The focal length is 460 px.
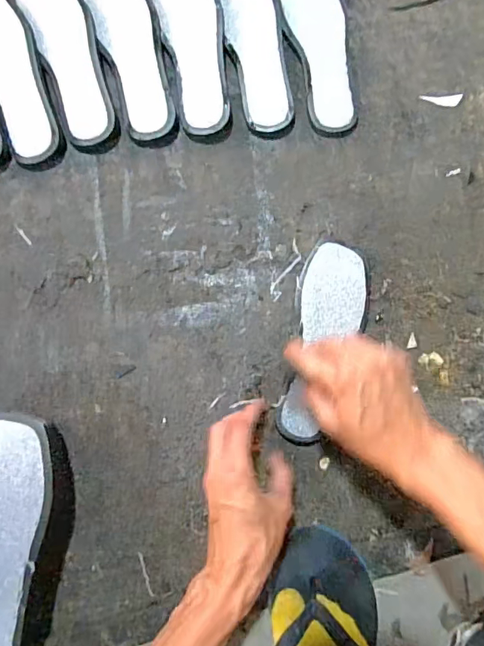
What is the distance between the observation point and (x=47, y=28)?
1.790 ft

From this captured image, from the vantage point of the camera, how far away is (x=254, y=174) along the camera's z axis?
559 mm

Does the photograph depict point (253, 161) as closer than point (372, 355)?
No

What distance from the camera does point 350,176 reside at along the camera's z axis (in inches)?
21.92

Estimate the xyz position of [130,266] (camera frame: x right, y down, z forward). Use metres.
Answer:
(-0.128, -0.066, 0.536)

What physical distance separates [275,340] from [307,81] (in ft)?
1.072

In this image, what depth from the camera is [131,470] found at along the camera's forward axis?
0.511 metres

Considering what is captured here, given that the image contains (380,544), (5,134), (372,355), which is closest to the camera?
(372,355)

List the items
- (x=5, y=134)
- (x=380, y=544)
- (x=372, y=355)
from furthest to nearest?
(x=5, y=134), (x=380, y=544), (x=372, y=355)

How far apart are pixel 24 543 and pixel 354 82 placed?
0.624m

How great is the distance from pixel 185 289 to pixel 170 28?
0.320 m

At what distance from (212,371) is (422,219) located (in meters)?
0.318

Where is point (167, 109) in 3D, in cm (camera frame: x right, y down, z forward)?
(-8.9, -25.7, 55.3)

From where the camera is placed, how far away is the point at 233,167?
55.8 cm

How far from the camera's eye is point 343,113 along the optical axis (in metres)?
0.560

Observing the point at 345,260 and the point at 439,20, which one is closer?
the point at 345,260

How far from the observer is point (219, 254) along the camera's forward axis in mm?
543

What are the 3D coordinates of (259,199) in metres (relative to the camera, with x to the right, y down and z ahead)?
(0.022, -0.151, 0.555)

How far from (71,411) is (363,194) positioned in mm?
425

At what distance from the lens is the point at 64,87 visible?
547 millimetres

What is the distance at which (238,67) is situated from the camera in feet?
1.853

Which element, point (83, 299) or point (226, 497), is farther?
point (83, 299)

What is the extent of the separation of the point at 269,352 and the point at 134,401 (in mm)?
161
